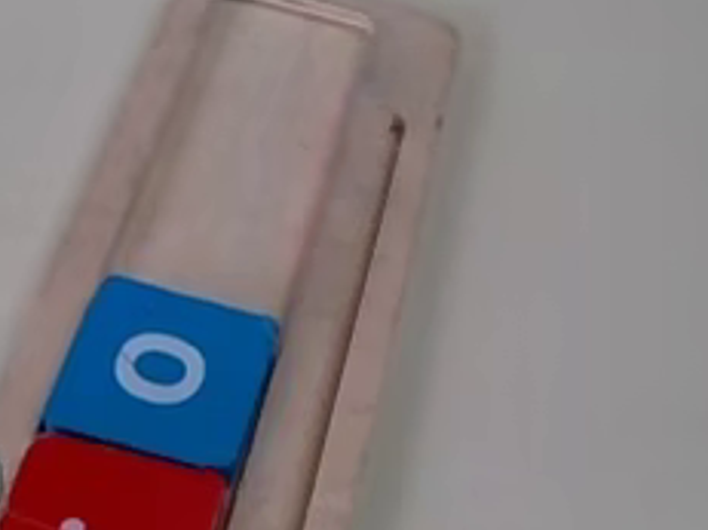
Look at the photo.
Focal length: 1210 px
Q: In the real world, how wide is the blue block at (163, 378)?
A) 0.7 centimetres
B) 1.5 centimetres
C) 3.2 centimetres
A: C) 3.2 centimetres
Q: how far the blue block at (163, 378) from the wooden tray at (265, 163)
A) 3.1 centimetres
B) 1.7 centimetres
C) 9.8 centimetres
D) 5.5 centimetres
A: D) 5.5 centimetres
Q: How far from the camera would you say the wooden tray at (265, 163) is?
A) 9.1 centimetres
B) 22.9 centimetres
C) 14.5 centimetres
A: B) 22.9 centimetres
